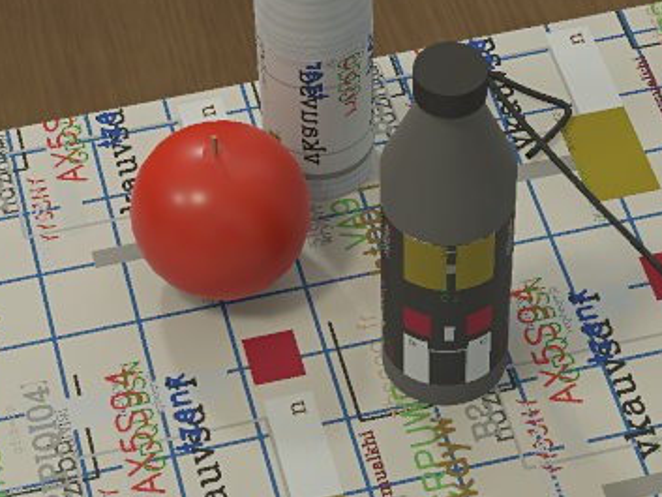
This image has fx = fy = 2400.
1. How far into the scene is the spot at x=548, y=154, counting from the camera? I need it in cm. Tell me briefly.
Relative to the camera, the spot at x=548, y=154 sits at a depth of 116.4 cm.
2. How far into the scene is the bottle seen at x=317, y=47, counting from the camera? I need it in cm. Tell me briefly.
Relative to the camera, the bottle seen at x=317, y=47 sits at a depth of 107.4 cm.
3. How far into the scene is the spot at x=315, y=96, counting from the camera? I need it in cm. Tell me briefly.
Relative to the camera, the spot at x=315, y=96 sits at a depth of 109.7 cm.
